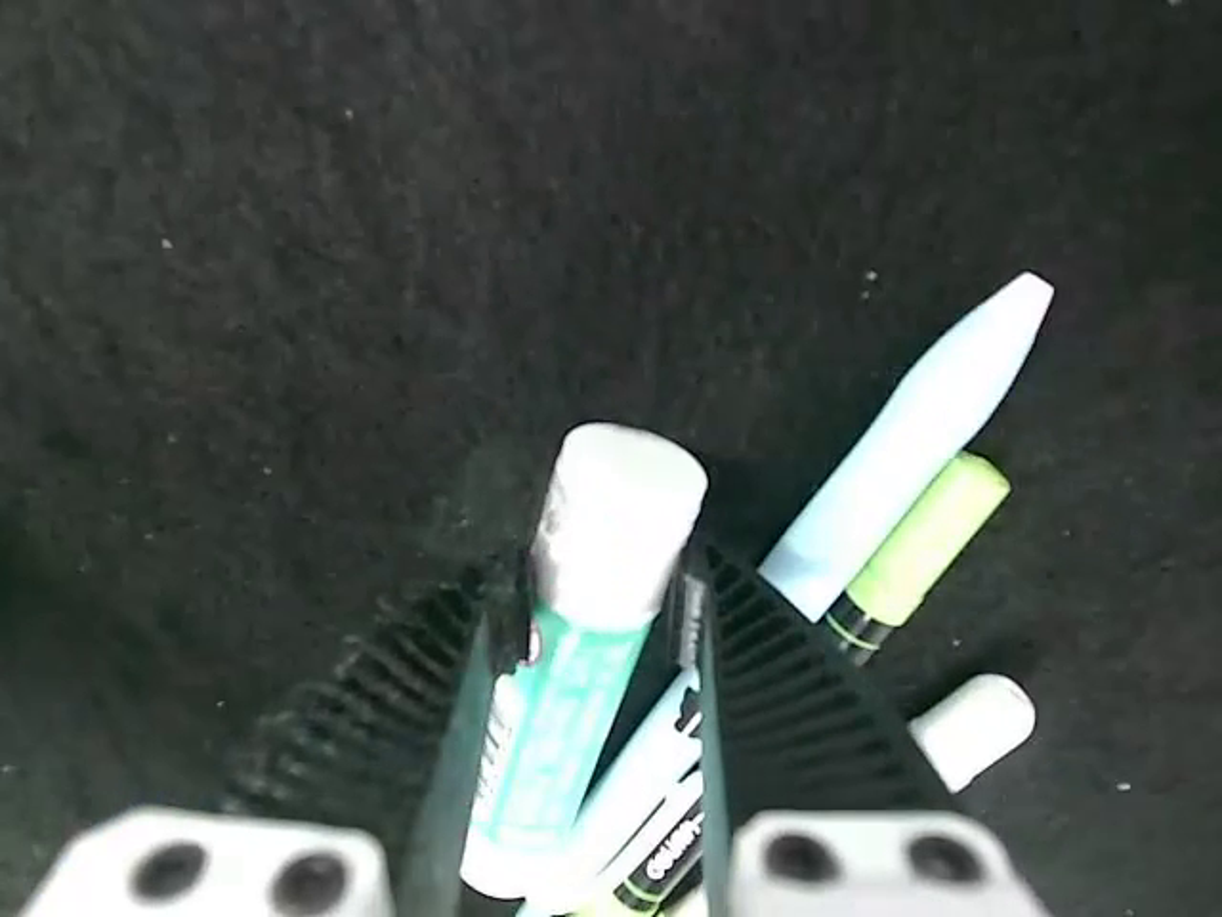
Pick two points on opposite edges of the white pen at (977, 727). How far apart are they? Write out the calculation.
Physical size: about 1.3 cm
Edge pixels: (952, 691), (1000, 760)
Apparent size = sqrt((1000 - 952)^2 + (760 - 691)^2) = 84 px
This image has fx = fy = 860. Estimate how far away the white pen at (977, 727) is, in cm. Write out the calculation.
Depth = focal length * physical size / apparent size = 860 * 1.3 / 84 = 13.3 cm
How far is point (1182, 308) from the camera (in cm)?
11.4
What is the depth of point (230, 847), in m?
0.07
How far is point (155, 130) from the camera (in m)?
0.11
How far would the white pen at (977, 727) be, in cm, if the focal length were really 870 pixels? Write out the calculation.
Depth = focal length * physical size / apparent size = 870 * 1.3 / 84 = 13.5 cm
